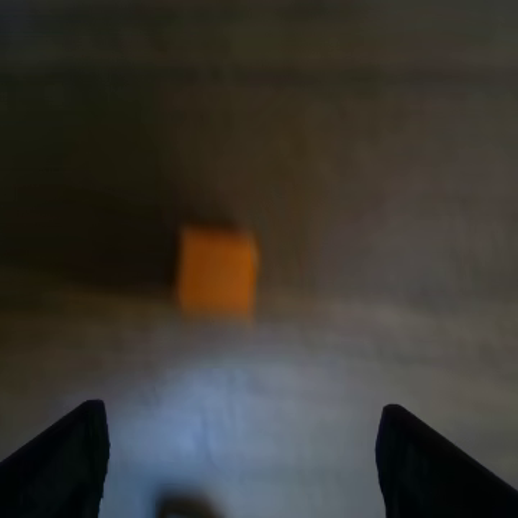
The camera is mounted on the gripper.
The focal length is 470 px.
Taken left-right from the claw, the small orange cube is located 12 millimetres to the left.
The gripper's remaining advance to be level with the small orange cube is 75 millimetres.
